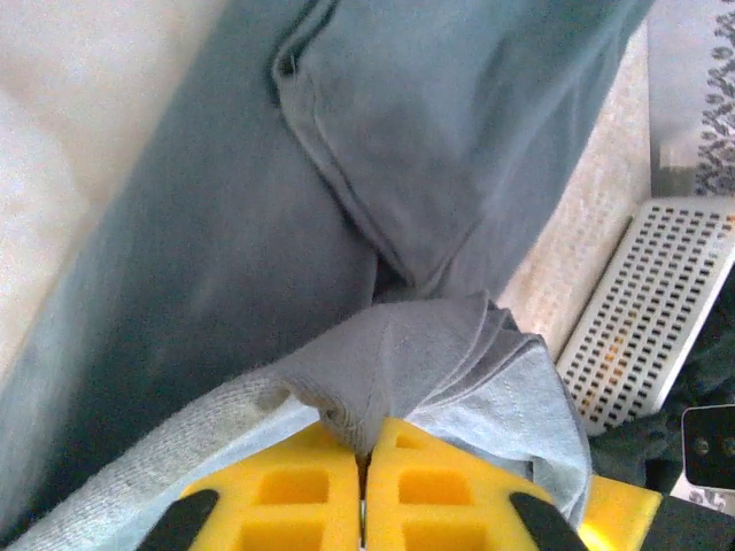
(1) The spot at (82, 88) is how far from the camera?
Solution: Close to 10.7 cm.
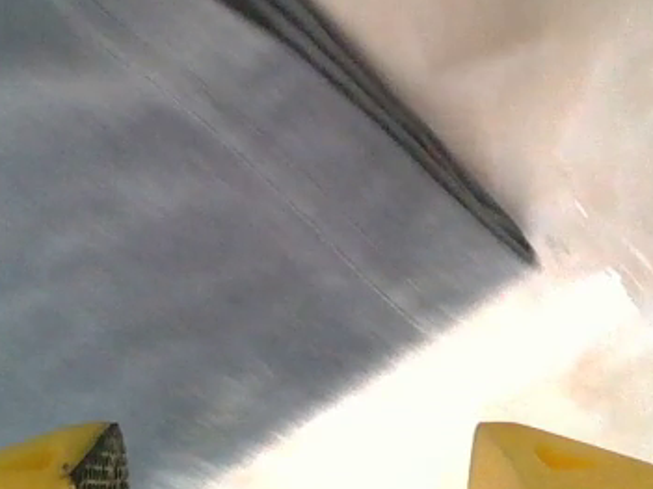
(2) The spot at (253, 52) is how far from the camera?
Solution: Close to 12.9 cm.
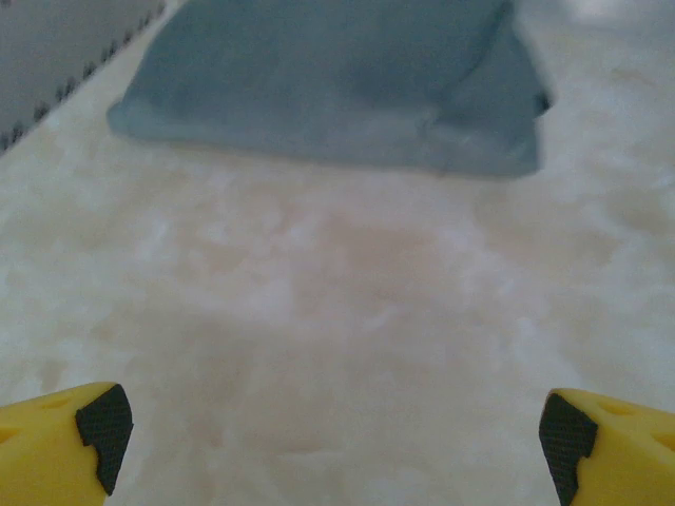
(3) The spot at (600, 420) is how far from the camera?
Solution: Close to 7.5 cm.
